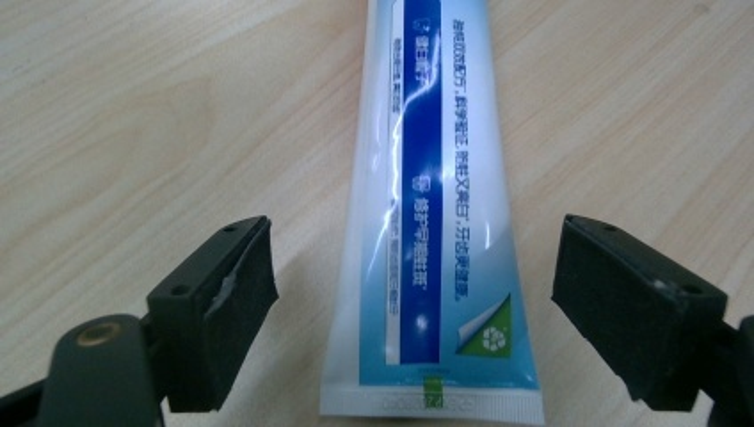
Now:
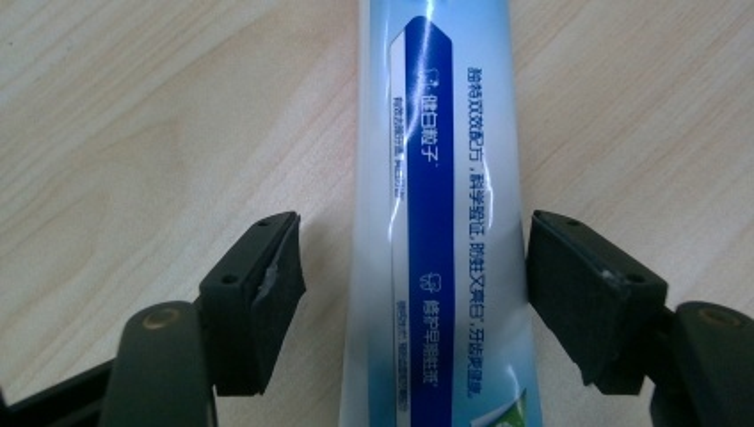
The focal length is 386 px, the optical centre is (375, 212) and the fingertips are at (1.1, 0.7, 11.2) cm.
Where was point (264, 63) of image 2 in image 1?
[289, 41]
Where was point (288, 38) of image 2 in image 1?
[310, 26]
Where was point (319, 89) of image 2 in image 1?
[331, 62]
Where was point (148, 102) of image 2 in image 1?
[188, 64]
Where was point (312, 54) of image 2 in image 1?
[328, 37]
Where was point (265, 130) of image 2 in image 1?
[284, 89]
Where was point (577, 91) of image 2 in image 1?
[546, 74]
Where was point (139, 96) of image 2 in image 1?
[182, 59]
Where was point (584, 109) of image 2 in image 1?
[553, 87]
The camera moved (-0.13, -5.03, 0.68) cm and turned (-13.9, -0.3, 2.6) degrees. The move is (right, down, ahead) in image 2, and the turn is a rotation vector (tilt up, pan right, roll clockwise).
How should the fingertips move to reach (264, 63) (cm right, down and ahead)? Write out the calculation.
Same point in image 1: (289, 41)
Lens distortion: small
Corrected for the turn = (289, 41) rotated by (13.9, 0.3, -2.6) degrees = (267, -82)
Parallax in y = -82 − 63 = -145 px
Pixels from centre = -82 − 212 = -294 px
Depth = (focal length × move down − pixels from centre × move ahead) / parallax = (386 × (-5.03) − (-294) × 0.68) / (-145) = (-1941.58 − (-199.92)) / (-145) = -1741.66 / (-145) = 12.0 cm
Right of the camera = (x − centre x) × depth / focal length = (264 − 375) × 12.0 / 386 = -3.5 cm
Down from the camera = (y − centre y) × depth / focal length = (63 − 212) × 12.0 / 386 = -4.6 cm
Offset = (right, down, depth) − fingertips = (-3.5, -4.6, 12.0) − (1.1, 0.7, 11.2) = (-4.6, -5.3, 0.8) cm
Is that point where the fingertips would close? no
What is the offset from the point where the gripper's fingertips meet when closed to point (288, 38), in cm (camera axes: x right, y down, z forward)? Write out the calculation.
Same point in image 1: (310, 26)
Lens distortion: small
Corrected for the turn = (310, 26) rotated by (13.9, 0.3, -2.6) degrees = (289, -103)
Parallax in y = -103 − 38 = -141 px
Pixels from centre = -103 − 212 = -315 px
Depth = (focal length × move down − pixels from centre × move ahead) / parallax = (386 × (-5.03) − (-315) × 0.68) / (-141) = (-1941.58 − (-214.2)) / (-141) = -1727.38 / (-141) = 12.3 cm
Right of the camera = (x − centre x) × depth / focal length = (288 − 375) × 12.3 / 386 = -2.8 cm
Down from the camera = (y − centre y) × depth / focal length = (38 − 212) × 12.3 / 386 = -5.5 cm
Offset = (right, down, depth) − fingertips = (-2.8, -5.5, 12.3) − (1.1, 0.7, 11.2) = (-3.9, -6.2, 1.1) cm
Is that point where the fingertips would close? no
